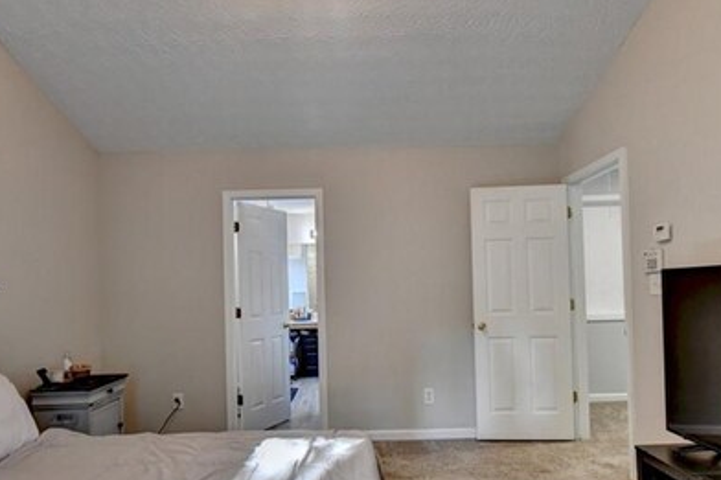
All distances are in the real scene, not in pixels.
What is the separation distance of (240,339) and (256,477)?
2.25 meters

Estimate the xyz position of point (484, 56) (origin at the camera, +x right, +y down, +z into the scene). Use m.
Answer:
(0.76, -1.13, 3.12)

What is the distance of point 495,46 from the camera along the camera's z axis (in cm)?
305

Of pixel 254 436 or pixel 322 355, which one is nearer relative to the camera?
pixel 254 436

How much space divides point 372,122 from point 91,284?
2.51 meters

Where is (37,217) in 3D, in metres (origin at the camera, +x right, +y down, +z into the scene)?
(-2.11, -0.14, 3.00)

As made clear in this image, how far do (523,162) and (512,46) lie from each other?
3.73 feet

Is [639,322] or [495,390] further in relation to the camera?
[495,390]

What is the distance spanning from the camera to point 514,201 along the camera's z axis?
12.4ft

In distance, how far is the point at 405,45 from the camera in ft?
9.86

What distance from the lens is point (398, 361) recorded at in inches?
150

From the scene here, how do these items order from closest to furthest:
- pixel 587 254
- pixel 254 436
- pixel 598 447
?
pixel 254 436 → pixel 598 447 → pixel 587 254

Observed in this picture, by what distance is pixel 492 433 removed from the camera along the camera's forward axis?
361 cm

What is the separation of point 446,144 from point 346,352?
6.04 feet

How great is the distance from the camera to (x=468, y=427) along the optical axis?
3.75 metres

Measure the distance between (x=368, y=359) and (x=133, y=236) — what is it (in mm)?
2160

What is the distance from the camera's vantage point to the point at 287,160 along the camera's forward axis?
390 cm

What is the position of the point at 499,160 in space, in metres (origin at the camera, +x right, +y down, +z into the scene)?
(1.10, -0.62, 3.96)

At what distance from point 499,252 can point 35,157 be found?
131 inches

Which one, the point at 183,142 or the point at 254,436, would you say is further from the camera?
the point at 183,142

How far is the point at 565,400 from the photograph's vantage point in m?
3.61

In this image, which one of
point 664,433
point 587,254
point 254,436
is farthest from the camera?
point 587,254

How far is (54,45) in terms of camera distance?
2832mm
